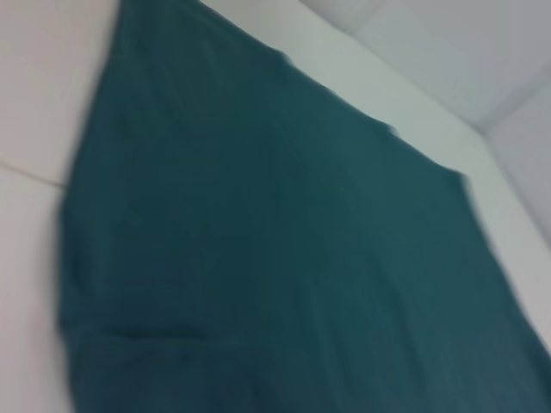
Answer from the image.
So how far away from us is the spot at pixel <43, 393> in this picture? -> Looks like 21.0 centimetres.
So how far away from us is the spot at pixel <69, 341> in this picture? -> Looks like 22.9 centimetres.
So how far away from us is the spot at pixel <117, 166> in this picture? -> Looks like 31.8 centimetres.
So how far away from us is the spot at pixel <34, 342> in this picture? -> Looks like 22.1 centimetres.
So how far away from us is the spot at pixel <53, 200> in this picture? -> Looks like 27.4 centimetres.
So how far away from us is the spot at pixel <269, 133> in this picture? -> Looks like 47.0 centimetres.
